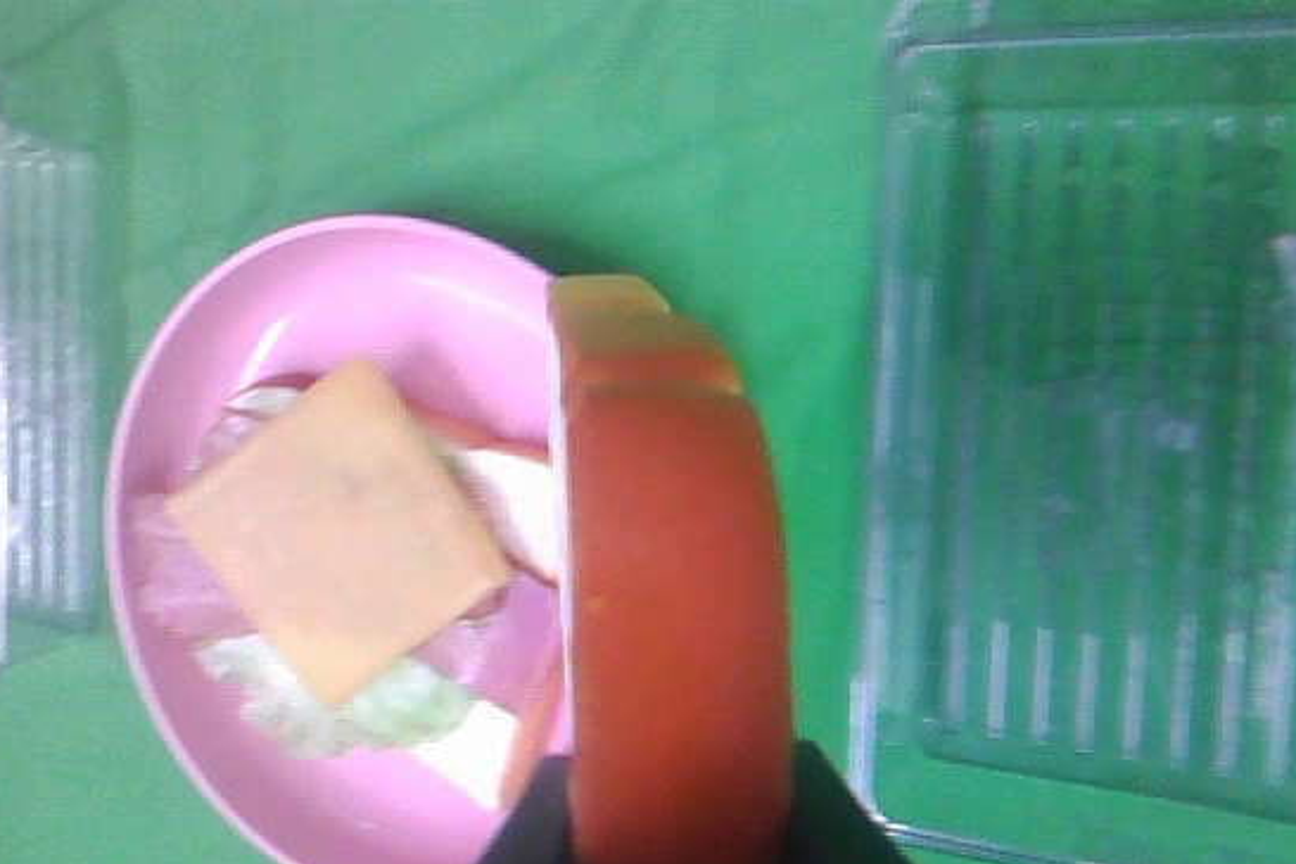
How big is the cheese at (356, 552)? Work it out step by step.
Real size ≈ 7.8 cm
Edge pixels: (265, 428), (421, 640)
Size in the image = sqrt((421 - 265)^2 + (640 - 428)^2) = 263 px
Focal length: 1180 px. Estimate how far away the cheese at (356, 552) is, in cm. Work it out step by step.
Depth = focal length * real size / size in the image = 1180 * 7.8 / 263 = 35.0 cm
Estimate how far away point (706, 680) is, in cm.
8.8
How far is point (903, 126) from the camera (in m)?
0.313
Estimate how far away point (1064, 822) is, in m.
0.315
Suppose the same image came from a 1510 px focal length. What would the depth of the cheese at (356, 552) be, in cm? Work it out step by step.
Depth = focal length * real size / size in the image = 1510 * 7.8 / 263 = 44.8 cm
